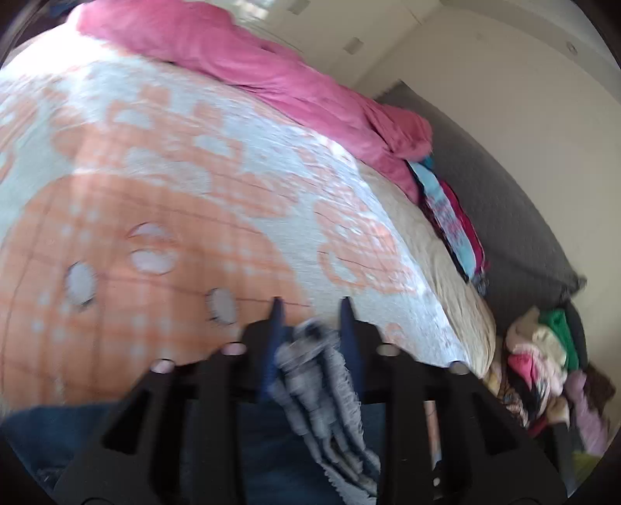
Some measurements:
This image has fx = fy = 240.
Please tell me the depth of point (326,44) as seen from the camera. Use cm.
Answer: 188.6 cm.
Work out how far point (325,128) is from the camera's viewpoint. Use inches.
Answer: 26.7 in.
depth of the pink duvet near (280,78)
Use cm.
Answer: 56.9 cm.
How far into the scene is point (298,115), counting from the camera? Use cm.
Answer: 63.0 cm.
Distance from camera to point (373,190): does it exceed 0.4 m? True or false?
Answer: True.
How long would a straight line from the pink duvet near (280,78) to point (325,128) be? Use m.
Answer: 0.216 m.
